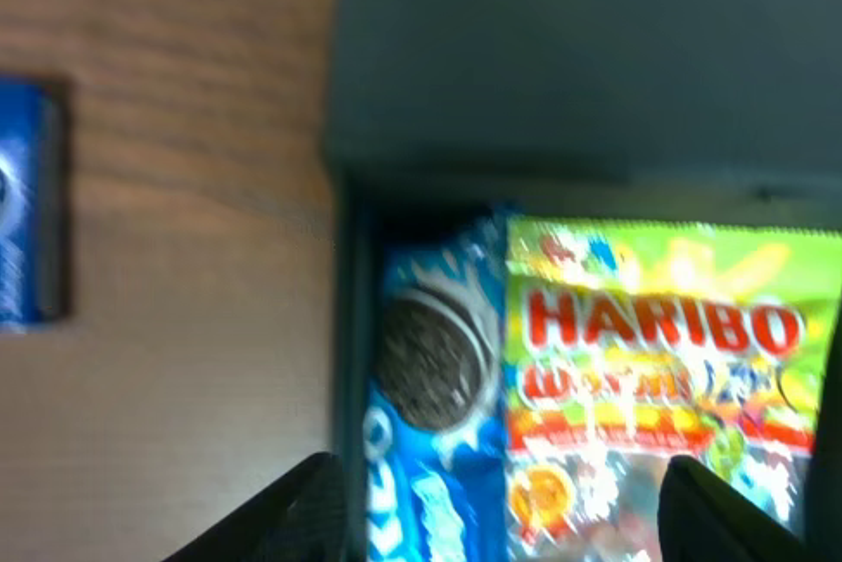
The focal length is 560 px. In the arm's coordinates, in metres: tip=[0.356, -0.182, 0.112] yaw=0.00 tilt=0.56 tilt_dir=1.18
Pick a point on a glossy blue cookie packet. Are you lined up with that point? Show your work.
Glossy blue cookie packet: at (0, 114)
Where the gripper would land: (436, 410)
Offset right in the picture ≈ -0.131 m
Offset up in the picture ≈ 0.088 m
Picture right, in the arm's axes = (cos(yaw), sin(yaw)) = (cos(0.00), sin(0.00)) = (1.000, 0.000)
Picture up, in the arm's axes = (-sin(yaw), cos(yaw)) = (0.000, 1.000)
Move = offset right × picture right + offset up × picture up = -0.131 × (1.000, 0.000) + 0.088 × (0.000, 1.000) = (-0.131, 0.088) m
Target = tip + move = (0.356, -0.182) + (-0.131, 0.088) = (0.225, -0.094) m
Distance to move = √((-0.131)² + 0.088²) = 0.158 m
Lined up (within 0.02 m)? 0.158 ≥ 0.02, so no
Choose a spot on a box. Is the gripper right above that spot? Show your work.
Box: at (676, 97)
Where the gripper would land: (436, 410)
Offset right in the picture ≈ 0.062 m
Offset up in the picture ≈ 0.090 m
Picture right, in the arm's axes = (cos(yaw), sin(yaw)) = (cos(0.00), sin(0.00)) = (1.000, 0.000)
Picture up, in the arm's axes = (-sin(yaw), cos(yaw)) = (0.000, 1.000)
Move = offset right × picture right + offset up × picture up = 0.062 × (1.000, 0.000) + 0.090 × (0.000, 1.000) = (0.062, 0.090) m
Target = tip + move = (0.356, -0.182) + (0.062, 0.090) = (0.418, -0.092) m
Distance to move = √(0.062² + 0.090²) = 0.109 m
Lined up (within 0.02 m)? 0.109 ≥ 0.02, so no
